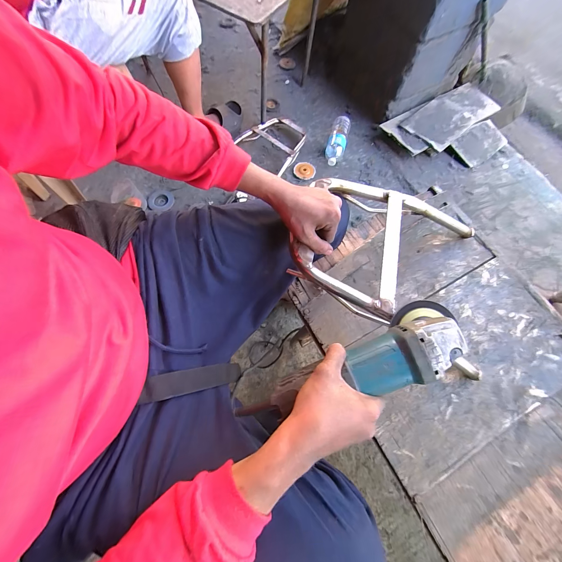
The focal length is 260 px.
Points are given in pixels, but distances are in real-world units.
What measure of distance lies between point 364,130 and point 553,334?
3.512ft

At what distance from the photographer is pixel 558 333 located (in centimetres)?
47.7

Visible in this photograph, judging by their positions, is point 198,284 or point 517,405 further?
point 517,405

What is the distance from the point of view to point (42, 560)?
27.7cm

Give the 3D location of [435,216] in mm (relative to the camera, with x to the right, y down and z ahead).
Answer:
(292, -123, 486)

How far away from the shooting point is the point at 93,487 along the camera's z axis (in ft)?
0.91

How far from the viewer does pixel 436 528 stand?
37.4 centimetres

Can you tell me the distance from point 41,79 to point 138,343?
9.88 inches

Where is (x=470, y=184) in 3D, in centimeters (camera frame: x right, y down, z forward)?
(78.5, -39.8, 106.4)

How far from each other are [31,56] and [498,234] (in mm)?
1291

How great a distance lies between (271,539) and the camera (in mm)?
277

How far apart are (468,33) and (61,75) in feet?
4.40

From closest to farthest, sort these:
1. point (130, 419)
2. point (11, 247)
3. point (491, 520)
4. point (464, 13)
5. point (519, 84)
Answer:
point (11, 247)
point (130, 419)
point (491, 520)
point (464, 13)
point (519, 84)

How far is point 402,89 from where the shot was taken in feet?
3.38

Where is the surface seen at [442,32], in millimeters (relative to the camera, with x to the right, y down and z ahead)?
(552, -848, 876)

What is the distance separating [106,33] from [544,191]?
1591mm

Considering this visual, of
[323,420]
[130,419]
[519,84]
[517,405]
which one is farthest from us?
[519,84]

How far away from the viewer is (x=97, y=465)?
0.937 ft

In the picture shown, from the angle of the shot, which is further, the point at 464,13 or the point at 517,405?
the point at 464,13

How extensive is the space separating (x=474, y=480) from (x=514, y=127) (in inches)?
71.55

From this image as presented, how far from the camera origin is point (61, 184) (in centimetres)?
81.5

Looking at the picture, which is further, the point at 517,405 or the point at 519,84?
the point at 519,84

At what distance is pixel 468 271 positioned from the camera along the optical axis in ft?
1.72
